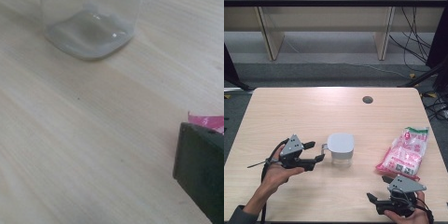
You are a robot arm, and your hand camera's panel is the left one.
Depth reading at the surface at x=29, y=56 in inches? 8.6 inches
The surface at x=9, y=152 nearer to the lens than the surface at x=53, y=40? Answer yes or no. yes
depth from camera for the surface at x=199, y=181
(Unit: inches) 3.6 inches
Camera distance of the surface at x=184, y=156 in inches? 4.0 inches
Find the distance between the surface at x=86, y=219 and the camera. (Unit: inches) 5.6 inches
